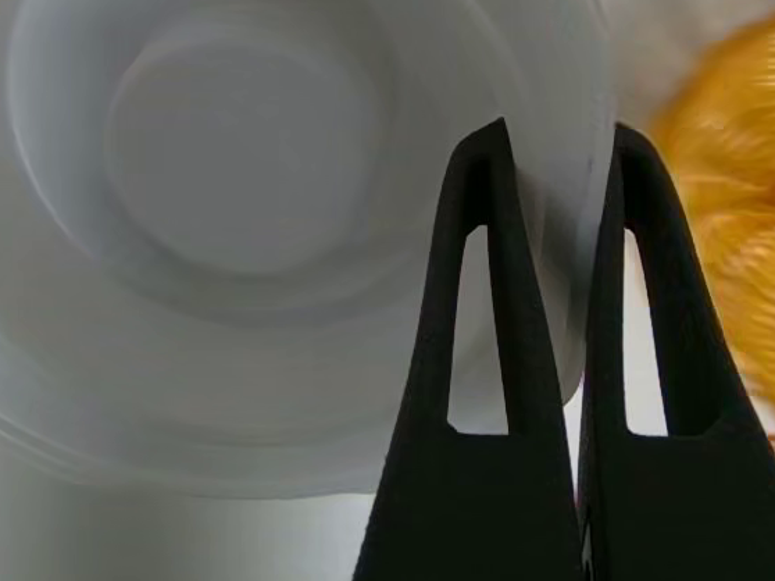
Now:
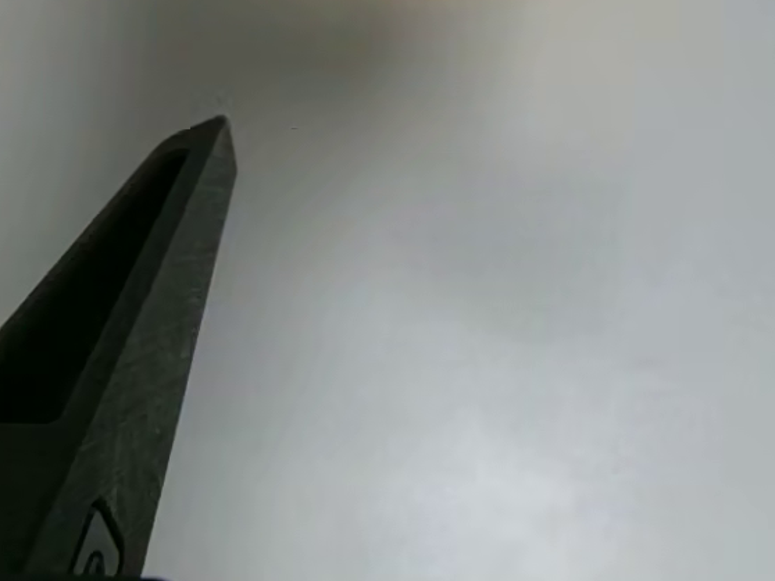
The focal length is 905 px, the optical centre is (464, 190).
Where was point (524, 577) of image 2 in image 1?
out of view
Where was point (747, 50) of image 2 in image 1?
out of view
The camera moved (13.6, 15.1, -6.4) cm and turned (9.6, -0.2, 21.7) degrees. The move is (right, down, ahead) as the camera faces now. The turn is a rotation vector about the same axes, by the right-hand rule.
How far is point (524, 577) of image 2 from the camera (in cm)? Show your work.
Same point in image 1: out of view, so can't triangulate
Estimated depth: about 32.4 cm
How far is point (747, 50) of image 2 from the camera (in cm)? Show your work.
Same point in image 1: out of view, so can't triangulate
Estimated depth: about 34.4 cm
